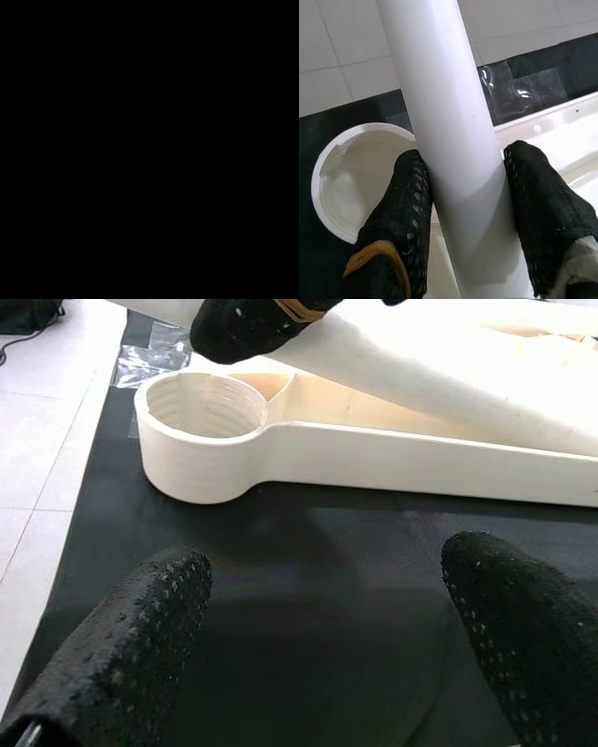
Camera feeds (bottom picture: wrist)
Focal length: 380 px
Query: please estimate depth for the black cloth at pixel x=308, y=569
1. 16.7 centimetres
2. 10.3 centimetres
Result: 1.
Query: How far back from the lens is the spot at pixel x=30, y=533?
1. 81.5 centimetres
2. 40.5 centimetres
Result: 1.
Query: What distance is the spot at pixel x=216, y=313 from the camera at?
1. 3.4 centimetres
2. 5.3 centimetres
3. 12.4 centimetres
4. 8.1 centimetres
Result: 3.
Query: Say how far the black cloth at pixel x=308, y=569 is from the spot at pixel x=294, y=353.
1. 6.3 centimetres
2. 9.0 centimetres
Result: 2.
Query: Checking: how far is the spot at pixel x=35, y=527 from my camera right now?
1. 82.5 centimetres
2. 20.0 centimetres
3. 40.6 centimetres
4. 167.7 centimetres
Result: 1.
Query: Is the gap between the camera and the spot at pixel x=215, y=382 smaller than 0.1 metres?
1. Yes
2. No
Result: 2.
